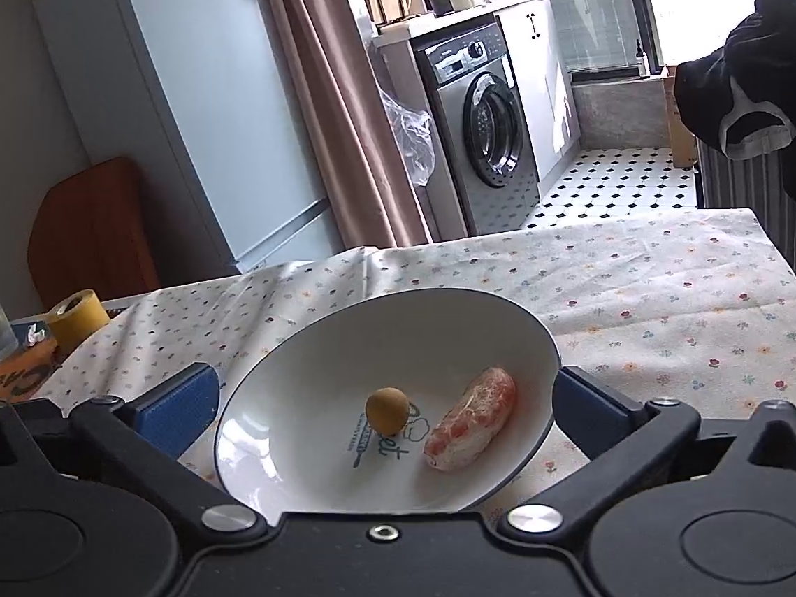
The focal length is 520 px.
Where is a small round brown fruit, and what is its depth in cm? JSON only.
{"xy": [386, 408], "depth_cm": 29.4}
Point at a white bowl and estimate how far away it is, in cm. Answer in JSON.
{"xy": [296, 442], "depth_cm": 30.8}
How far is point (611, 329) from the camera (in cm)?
32.1
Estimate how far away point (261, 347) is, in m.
0.428
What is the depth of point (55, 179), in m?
1.239
